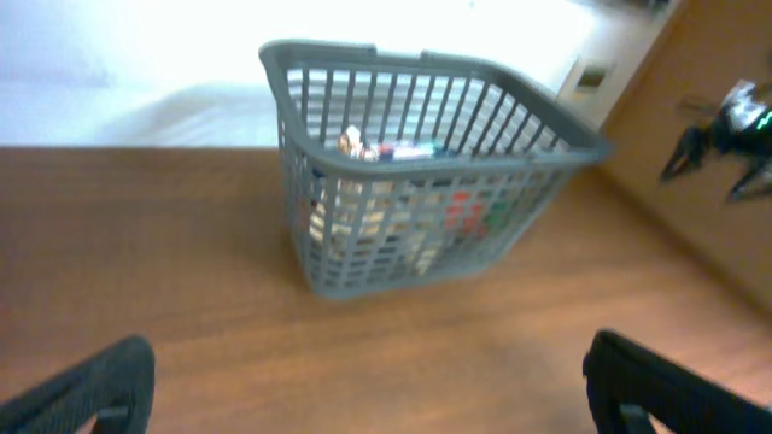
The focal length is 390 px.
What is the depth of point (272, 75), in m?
0.447
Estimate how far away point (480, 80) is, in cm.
68.9
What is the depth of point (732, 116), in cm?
53.5
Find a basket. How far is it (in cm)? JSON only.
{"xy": [401, 223], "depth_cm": 46.2}
